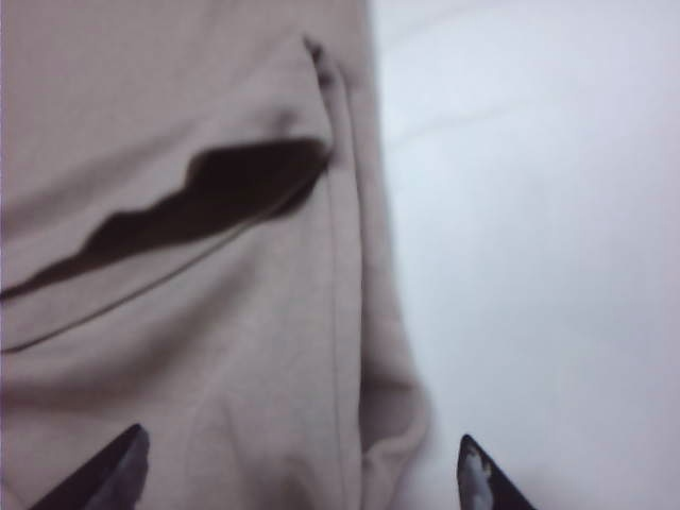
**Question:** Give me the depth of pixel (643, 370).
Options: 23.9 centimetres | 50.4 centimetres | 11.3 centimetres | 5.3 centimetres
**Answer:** 11.3 centimetres

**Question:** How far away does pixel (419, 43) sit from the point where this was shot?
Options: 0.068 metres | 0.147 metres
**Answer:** 0.147 metres

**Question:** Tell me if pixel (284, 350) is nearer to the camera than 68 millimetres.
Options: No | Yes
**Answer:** No

